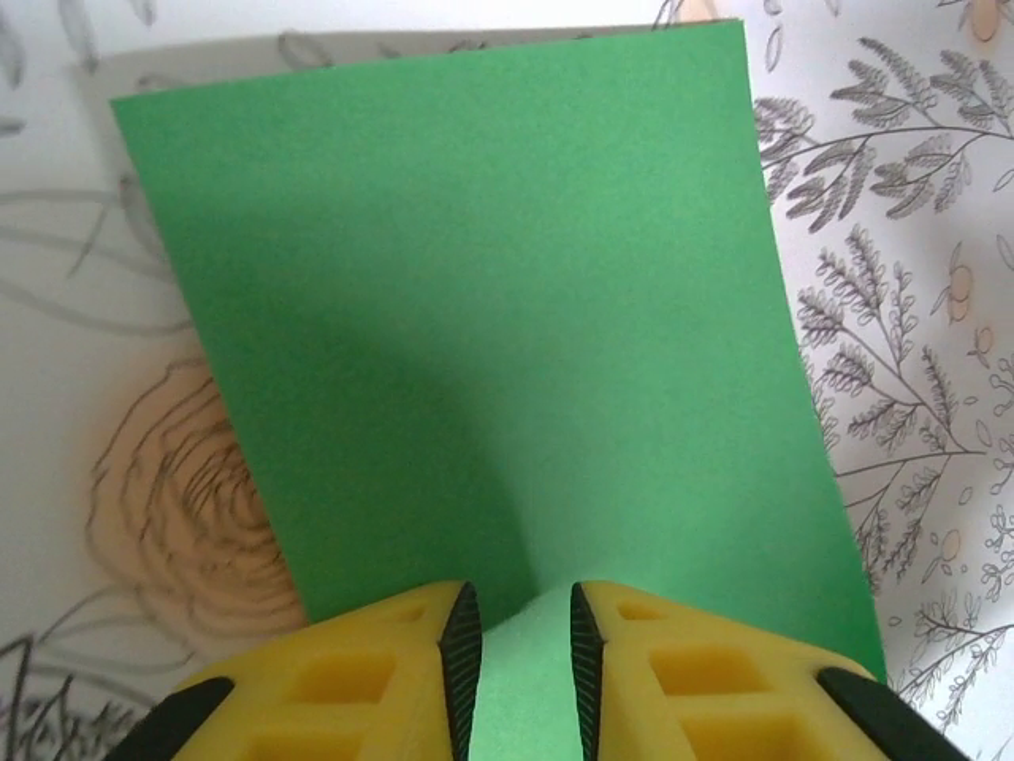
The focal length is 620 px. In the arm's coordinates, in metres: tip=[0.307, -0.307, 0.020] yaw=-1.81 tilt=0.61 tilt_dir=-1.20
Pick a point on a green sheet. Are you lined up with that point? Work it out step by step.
Green sheet: pixel (480, 278)
Where the gripper would land if lowered straight down: (512, 597)
Gap right in the picture ≈ -0.006 m
Gap up in the picture ≈ 0.050 m
Picture right, in the arm's axes = (cos(yaw), sin(yaw)) = (cos(-1.81), sin(-1.81)) = (-0.237, -0.972)
Picture up, in the arm's axes = (-sin(yaw), cos(yaw)) = (0.972, -0.237)
Move = gap right × picture right + gap up × picture up = -0.006 × (-0.237, -0.972) + 0.050 × (0.972, -0.237) = (0.050, -0.006) m
Goal = tip + move = (0.307, -0.307) + (0.050, -0.006) = (0.357, -0.313) m
Distance to move = √(0.050² + (-0.006)²) = 0.050 m
Lined up (within 0.02 m)? 0.050 ≥ 0.02, so no
